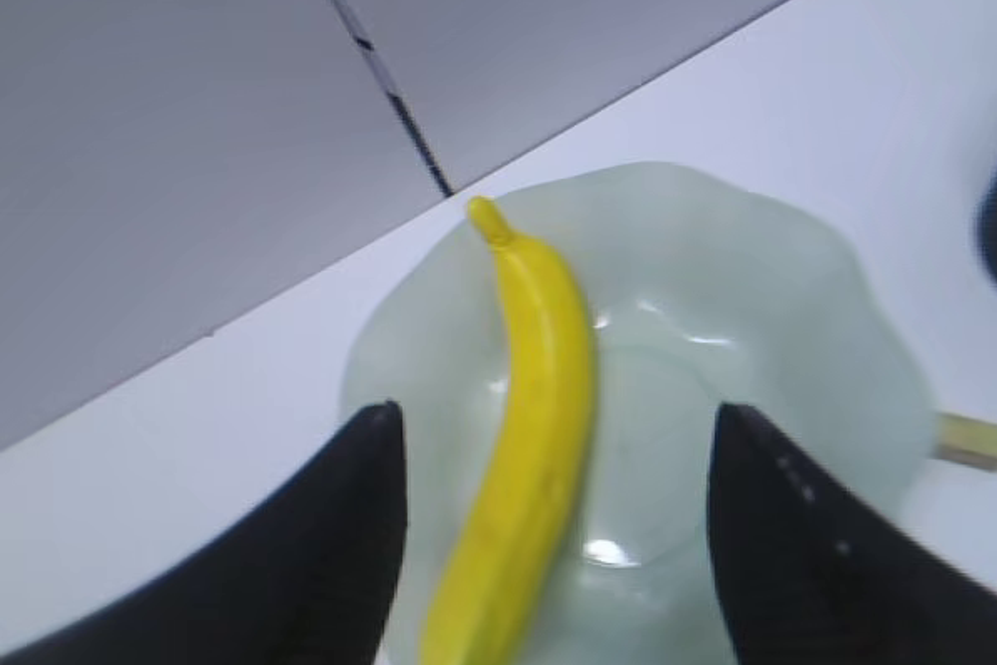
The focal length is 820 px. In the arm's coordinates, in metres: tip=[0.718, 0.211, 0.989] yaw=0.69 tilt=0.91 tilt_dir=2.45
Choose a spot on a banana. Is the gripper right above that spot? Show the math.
Banana: at (531, 391)
Where the gripper would land: (681, 614)
Offset right in the image ~ -0.050 m
Offset up in the image ~ 0.078 m
Image right, in the arm's axes = (cos(yaw), sin(yaw)) = (cos(0.69), sin(0.69)) = (0.771, 0.637)
Image up, in the arm's axes = (-sin(yaw), cos(yaw)) = (-0.637, 0.771)
Move = offset right * image right + offset up * image up = -0.050 * (0.771, 0.637) + 0.078 * (-0.637, 0.771) = (-0.088, 0.028) m
Target = tip + move = (0.718, 0.211) + (-0.088, 0.028) = (0.630, 0.239) m
Distance to move = sqrt((-0.088)**2 + 0.028**2) = 0.092 m
Lined up (within 0.02 m)? 0.092 >= 0.02, so no
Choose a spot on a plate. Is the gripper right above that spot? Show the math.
Plate: at (785, 356)
Where the gripper would land: (681, 614)
Offset right in the image ~ 0.050 m
Offset up in the image ~ 0.094 m
Image right, in the arm's axes = (cos(yaw), sin(yaw)) = (cos(0.69), sin(0.69)) = (0.771, 0.637)
Image up, in the arm's axes = (-sin(yaw), cos(yaw)) = (-0.637, 0.771)
Move = offset right * image right + offset up * image up = 0.050 * (0.771, 0.637) + 0.094 * (-0.637, 0.771) = (-0.021, 0.104) m
Target = tip + move = (0.718, 0.211) + (-0.021, 0.104) = (0.697, 0.315) m
Distance to move = sqrt((-0.021)**2 + 0.104**2) = 0.106 m
Lined up (within 0.02 m)? 0.106 >= 0.02, so no
